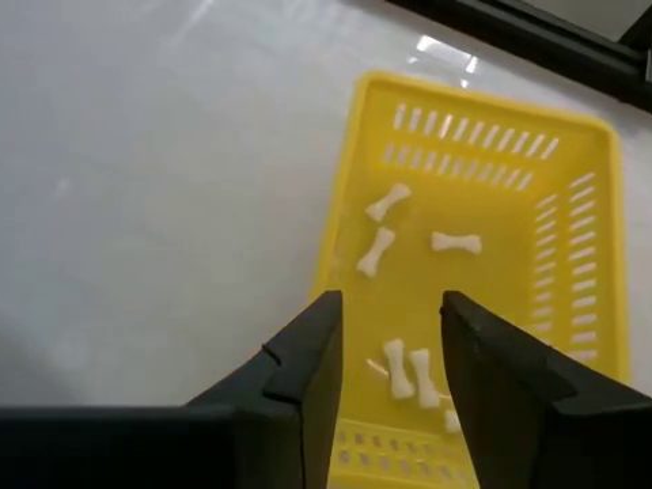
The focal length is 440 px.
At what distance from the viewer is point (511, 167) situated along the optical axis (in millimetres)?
206

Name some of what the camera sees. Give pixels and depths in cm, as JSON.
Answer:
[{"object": "yellow basket", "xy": [596, 245], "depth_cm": 17.1}]

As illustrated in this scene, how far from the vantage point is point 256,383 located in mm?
65

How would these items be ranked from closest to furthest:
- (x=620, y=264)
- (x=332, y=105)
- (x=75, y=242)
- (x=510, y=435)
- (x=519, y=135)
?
(x=510, y=435), (x=620, y=264), (x=519, y=135), (x=75, y=242), (x=332, y=105)

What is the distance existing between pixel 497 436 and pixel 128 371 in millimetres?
169

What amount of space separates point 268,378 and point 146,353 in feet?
0.501

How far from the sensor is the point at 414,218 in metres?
0.217

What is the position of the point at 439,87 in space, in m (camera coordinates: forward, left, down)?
(0.180, -0.047, -0.065)

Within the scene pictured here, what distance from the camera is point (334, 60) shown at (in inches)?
9.99

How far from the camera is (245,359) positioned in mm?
199

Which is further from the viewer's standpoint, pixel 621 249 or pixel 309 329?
pixel 621 249

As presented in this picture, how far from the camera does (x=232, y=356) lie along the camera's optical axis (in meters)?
0.200

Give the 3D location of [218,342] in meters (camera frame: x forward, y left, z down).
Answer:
(0.201, 0.048, 0.044)

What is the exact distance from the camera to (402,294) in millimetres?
205

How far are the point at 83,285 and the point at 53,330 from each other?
2.2 cm

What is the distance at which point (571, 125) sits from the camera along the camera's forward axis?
18.0 cm

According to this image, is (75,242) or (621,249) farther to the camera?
(75,242)
